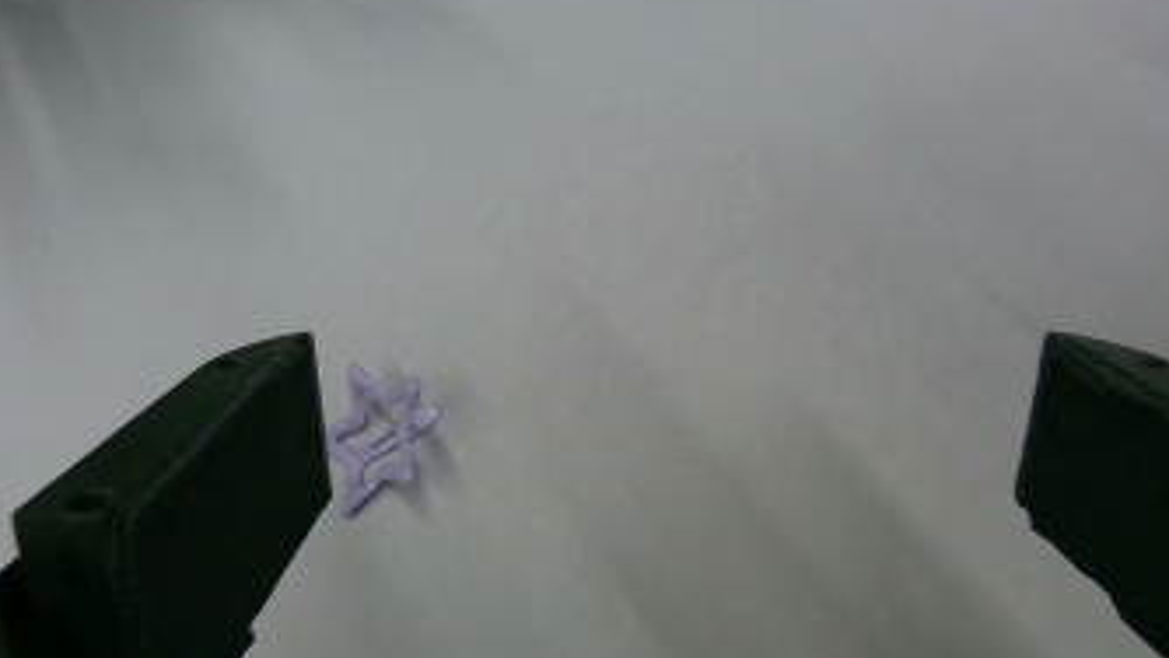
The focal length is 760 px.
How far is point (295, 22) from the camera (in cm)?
22.9
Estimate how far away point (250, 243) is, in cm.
18.5
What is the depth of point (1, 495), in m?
0.157
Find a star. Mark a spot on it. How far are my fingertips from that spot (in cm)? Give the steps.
Where the fingertips would meet: pixel (660, 355), depth: about 11.2 cm
Star: pixel (379, 435), depth: about 15.2 cm
Ahead = object depth - fingertip depth = 15.2 - 11.2 = 4.0 cm
Right of the fingertips: about -5.3 cm
Down from the fingertips: about 1.9 cm
Distance = sqrt(ahead^2 + right^2 + down^2) = sqrt(4.0^2 + (-5.3)^2 + 1.9^2) = 6.9 cm
